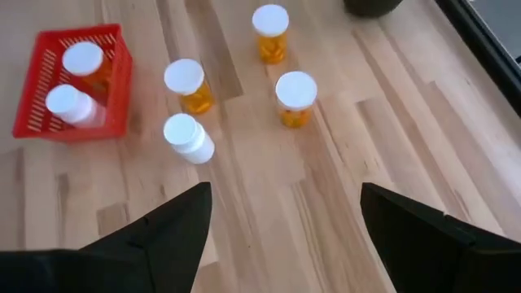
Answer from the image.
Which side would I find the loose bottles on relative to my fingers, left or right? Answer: Right.
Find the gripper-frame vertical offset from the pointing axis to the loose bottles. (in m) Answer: 0.008 m up.
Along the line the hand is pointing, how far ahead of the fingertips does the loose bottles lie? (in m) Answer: About 0.188 m.
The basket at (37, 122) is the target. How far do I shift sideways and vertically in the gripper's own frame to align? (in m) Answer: 0.293 m to the left, 0.029 m down.
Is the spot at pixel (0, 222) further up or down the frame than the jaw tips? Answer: Down.
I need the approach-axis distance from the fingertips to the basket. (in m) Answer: About 0.217 m.
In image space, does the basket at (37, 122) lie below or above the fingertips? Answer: Above.
